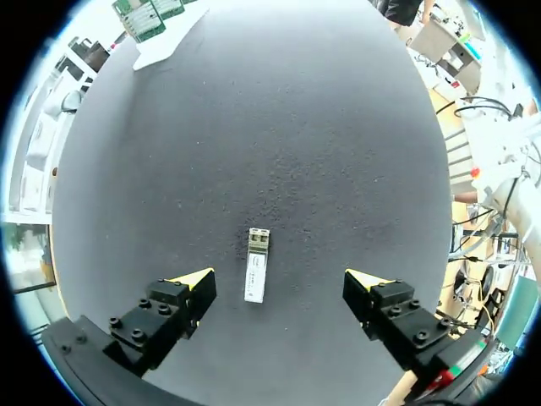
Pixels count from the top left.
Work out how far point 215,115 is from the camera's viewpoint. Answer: ~0.137 metres
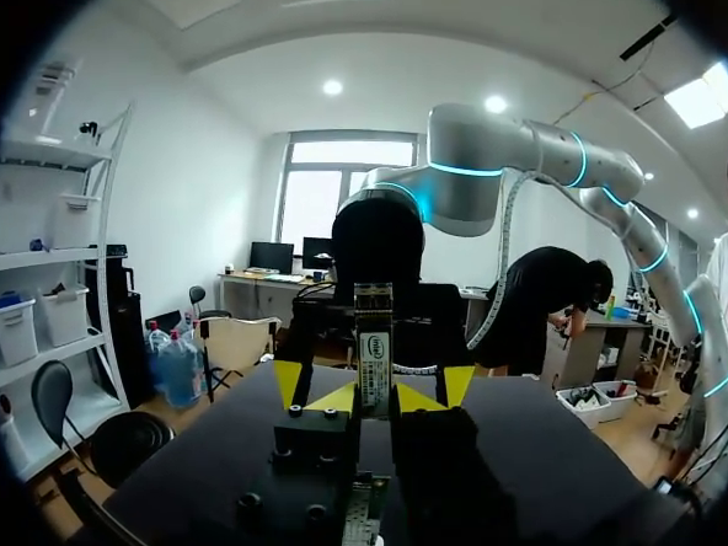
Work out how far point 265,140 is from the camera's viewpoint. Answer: ~3.013 metres
